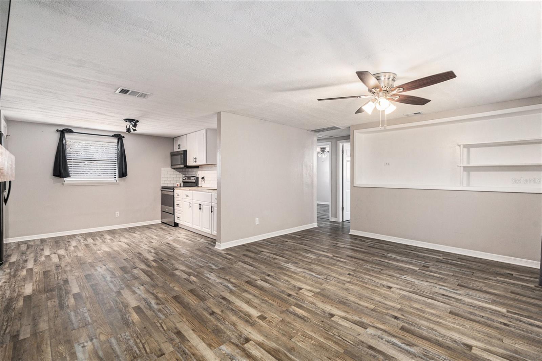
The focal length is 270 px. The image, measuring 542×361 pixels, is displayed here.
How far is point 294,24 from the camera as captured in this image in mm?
1990

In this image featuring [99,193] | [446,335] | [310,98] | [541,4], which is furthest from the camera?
[99,193]

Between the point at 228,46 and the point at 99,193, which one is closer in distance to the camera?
the point at 228,46

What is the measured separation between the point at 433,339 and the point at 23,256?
546 centimetres

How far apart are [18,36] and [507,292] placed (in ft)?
16.8

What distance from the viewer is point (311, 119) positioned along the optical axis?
507 centimetres

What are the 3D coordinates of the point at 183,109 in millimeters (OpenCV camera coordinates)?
(-1393, -1126, 4270)

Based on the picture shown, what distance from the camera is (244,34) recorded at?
211 cm

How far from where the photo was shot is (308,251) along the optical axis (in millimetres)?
4402

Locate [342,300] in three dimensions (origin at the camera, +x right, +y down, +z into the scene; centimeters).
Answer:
(71, 120, 269)

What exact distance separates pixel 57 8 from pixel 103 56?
666mm

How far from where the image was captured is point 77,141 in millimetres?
5812

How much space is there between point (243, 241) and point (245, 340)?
2.79 metres

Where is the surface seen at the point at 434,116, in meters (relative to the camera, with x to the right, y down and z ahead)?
(2.75, -1.07, 4.51)

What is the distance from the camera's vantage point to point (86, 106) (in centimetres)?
408

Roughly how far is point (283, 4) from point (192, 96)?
2.16 m

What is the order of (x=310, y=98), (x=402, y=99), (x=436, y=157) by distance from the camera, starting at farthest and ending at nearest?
(x=436, y=157) > (x=310, y=98) > (x=402, y=99)

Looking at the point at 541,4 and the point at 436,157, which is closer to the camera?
the point at 541,4

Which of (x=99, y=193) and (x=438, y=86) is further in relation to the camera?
(x=99, y=193)

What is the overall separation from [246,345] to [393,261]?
2.73m

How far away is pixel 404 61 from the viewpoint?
257 centimetres

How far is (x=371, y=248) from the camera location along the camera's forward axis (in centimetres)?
452

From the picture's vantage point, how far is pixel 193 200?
18.7ft
